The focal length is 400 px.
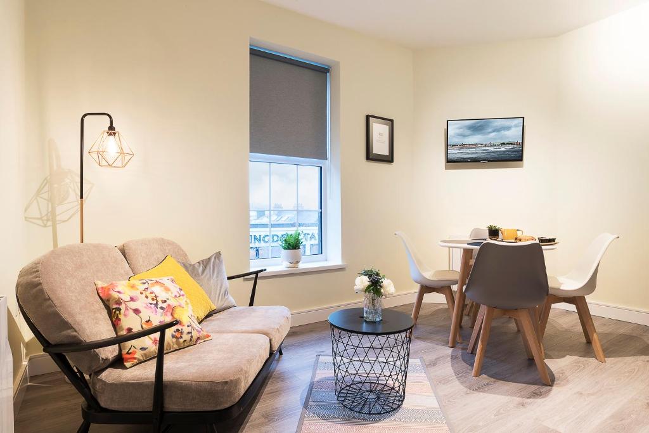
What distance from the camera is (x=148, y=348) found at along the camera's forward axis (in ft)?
5.98

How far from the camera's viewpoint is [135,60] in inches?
114

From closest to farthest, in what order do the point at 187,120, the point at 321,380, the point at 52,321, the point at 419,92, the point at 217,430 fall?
the point at 52,321, the point at 217,430, the point at 321,380, the point at 187,120, the point at 419,92

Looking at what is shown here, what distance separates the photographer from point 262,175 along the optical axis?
3.77m

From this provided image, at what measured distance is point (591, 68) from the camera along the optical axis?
4109 millimetres

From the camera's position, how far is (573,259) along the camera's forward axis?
4.23 metres

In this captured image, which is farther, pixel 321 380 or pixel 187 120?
pixel 187 120

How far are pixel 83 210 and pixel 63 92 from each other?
0.79 metres

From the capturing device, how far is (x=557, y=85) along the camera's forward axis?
4.35m

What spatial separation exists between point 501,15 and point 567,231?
2.30 metres

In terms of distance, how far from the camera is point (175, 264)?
8.19 feet

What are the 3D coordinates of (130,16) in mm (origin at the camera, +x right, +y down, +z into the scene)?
(-1388, -1427, 2877)

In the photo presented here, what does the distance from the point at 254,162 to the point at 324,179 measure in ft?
2.63

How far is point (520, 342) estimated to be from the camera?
10.5 feet

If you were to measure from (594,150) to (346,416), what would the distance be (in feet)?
12.2

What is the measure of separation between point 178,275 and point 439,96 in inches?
140

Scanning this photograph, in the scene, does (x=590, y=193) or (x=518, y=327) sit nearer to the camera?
(x=518, y=327)

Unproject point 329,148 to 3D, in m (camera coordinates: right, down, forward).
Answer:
(0.06, -0.70, 4.14)

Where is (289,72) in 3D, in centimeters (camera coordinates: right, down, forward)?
(-34, -137, 385)

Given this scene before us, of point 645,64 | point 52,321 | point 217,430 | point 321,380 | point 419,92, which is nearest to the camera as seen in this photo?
point 52,321

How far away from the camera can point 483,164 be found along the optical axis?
4535 millimetres

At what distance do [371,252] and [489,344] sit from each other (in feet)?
4.93

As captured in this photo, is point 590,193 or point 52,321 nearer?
point 52,321
